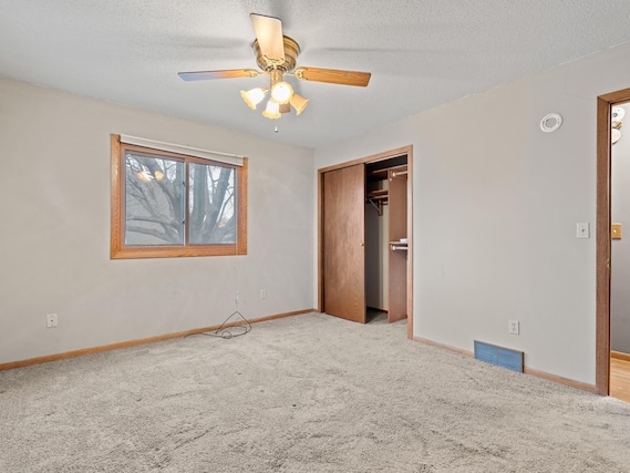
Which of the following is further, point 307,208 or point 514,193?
point 307,208

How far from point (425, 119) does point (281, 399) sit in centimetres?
285

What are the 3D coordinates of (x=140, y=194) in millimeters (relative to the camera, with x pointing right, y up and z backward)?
(-1802, 434, -3450)

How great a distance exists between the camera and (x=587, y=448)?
163 cm

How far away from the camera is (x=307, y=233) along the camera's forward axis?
15.4 feet

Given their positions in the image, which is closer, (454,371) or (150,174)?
(454,371)

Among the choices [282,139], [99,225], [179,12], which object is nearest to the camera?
[179,12]

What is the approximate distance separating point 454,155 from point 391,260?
1.63 m

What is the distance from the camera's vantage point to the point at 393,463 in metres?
1.54

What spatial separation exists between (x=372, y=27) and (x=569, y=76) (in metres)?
1.53

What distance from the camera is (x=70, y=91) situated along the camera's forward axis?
2939 millimetres

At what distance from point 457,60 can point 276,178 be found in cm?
260

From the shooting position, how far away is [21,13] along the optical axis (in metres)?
1.90

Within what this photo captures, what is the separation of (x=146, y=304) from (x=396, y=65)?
3.16 m

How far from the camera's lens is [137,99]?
308 centimetres

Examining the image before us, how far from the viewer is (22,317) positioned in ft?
9.04

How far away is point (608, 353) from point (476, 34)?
2233 millimetres

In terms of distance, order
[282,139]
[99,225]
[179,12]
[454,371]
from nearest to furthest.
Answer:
1. [179,12]
2. [454,371]
3. [99,225]
4. [282,139]

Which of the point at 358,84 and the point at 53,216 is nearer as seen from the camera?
the point at 358,84

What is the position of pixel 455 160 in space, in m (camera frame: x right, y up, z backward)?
(1.31, 0.71, -3.08)

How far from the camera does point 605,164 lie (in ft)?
7.14

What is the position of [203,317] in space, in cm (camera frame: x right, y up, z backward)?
(-125, -91, -375)

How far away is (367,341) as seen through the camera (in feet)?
11.1
